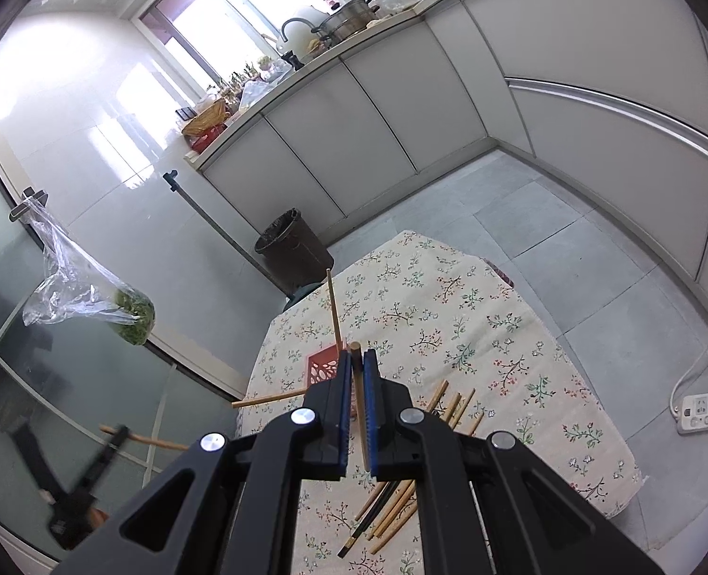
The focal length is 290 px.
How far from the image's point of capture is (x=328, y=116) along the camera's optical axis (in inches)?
42.24

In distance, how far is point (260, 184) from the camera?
124.5 centimetres

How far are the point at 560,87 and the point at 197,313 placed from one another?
1.221 meters

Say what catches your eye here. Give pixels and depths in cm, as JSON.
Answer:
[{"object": "red holder", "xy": [323, 368], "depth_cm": 45.1}, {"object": "dark waste bin", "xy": [292, 250], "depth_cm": 119.1}]

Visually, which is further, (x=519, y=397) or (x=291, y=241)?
(x=291, y=241)

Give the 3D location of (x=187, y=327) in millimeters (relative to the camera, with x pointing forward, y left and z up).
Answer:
(762, 498, -119)

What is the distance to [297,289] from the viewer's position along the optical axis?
131.6cm

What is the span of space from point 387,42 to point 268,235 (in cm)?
103.9

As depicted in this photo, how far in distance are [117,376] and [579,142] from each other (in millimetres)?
1217

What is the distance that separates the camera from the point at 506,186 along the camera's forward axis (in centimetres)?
98.1

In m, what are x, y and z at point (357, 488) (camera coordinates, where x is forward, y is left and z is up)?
(0.344, -0.004, -0.288)

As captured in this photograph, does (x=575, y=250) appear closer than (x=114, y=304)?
No

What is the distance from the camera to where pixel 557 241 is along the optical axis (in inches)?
27.28

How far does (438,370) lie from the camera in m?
0.397

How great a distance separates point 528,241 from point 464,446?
2.882 ft

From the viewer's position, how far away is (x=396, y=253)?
637mm

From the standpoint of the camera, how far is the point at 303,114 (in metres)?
1.060

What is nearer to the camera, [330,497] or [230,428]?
[330,497]
